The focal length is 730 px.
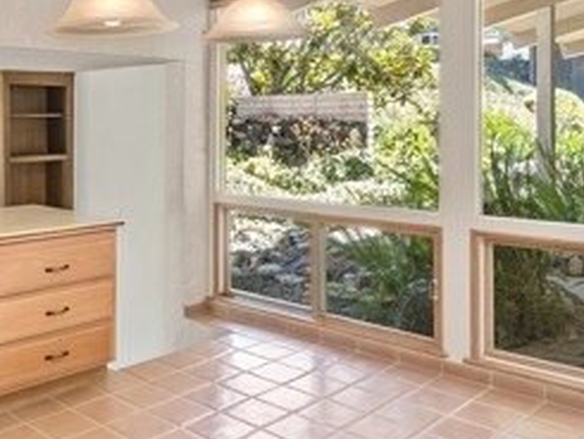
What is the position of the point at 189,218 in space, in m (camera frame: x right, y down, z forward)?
(-0.71, -0.01, 4.95)

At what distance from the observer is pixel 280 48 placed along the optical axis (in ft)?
15.5

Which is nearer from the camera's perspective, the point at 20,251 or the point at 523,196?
the point at 20,251

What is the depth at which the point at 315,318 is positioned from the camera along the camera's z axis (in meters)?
4.79

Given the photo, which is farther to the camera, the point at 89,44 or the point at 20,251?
the point at 89,44

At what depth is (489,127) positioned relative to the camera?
4104 millimetres

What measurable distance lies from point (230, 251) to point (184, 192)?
1.92 feet

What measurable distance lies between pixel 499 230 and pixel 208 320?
192 centimetres

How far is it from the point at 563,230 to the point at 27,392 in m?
2.67

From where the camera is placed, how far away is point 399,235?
4427mm

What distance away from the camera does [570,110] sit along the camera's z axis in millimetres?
3895

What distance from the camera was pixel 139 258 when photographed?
16.7 feet

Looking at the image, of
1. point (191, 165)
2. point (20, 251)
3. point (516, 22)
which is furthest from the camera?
point (191, 165)

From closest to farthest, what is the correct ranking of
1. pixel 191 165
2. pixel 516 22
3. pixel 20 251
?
pixel 20 251, pixel 516 22, pixel 191 165

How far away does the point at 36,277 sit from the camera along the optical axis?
3.40 meters

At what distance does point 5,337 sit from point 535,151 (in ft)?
9.04

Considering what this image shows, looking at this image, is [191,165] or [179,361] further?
[191,165]

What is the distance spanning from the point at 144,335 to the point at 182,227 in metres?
0.81

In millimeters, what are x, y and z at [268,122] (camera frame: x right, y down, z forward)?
(-174, -641, 4852)

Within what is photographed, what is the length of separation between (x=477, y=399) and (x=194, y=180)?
7.02 feet

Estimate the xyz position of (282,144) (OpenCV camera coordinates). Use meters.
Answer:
(-0.08, -0.49, 4.80)

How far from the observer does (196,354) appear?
4.27 m

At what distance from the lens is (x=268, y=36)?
234 cm
